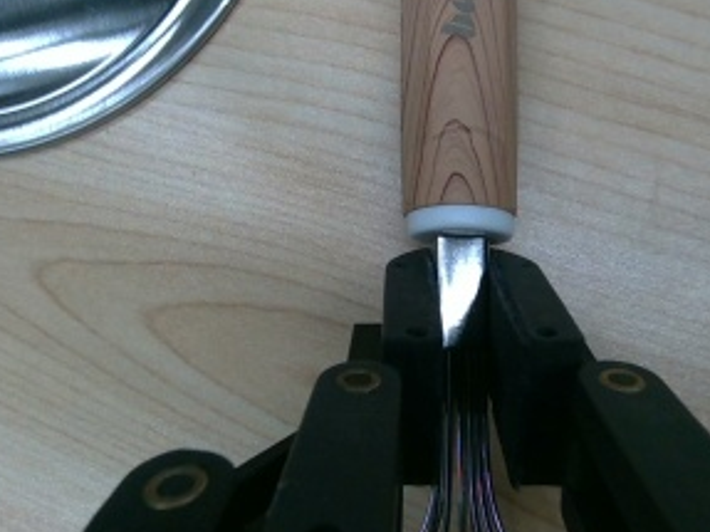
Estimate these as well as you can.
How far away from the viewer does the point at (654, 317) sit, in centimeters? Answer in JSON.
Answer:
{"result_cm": 10.3}
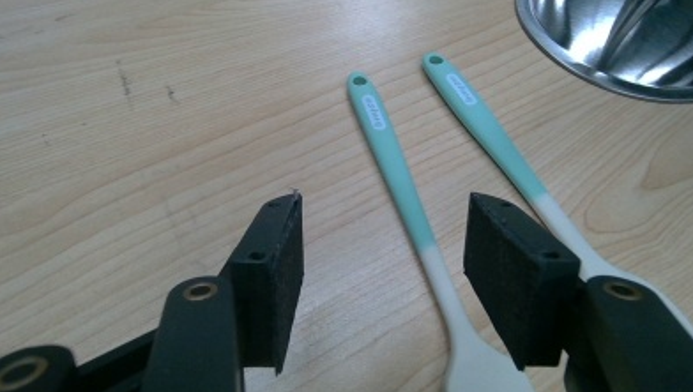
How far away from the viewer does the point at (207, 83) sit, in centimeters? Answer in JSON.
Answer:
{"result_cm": 21.3}
